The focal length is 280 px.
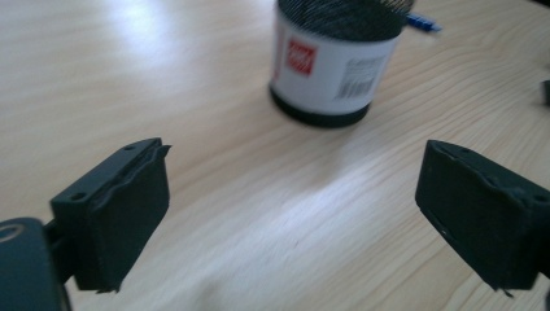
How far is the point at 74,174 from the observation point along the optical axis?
0.170m

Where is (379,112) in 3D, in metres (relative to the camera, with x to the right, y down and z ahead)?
(0.083, -0.035, 0.224)

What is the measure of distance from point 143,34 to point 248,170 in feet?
0.625

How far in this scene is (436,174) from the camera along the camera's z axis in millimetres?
85

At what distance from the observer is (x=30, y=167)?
0.558 feet

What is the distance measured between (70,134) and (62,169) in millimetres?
30

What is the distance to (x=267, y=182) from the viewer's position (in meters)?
0.176

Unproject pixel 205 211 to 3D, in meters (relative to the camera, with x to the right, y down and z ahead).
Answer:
(-0.040, 0.032, 0.161)

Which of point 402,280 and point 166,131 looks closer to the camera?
point 402,280

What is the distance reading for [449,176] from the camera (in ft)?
0.262

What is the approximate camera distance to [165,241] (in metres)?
0.149

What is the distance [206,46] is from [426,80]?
205 millimetres

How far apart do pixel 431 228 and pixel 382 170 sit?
0.046m

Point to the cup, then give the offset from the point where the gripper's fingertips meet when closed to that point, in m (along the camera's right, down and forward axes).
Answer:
(334,58), offset (0.025, -0.060, 0.057)

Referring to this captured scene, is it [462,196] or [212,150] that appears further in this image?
[212,150]

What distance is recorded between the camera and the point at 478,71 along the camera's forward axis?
272 millimetres

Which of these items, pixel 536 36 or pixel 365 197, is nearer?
pixel 365 197

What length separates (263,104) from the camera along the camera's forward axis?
22.0 centimetres
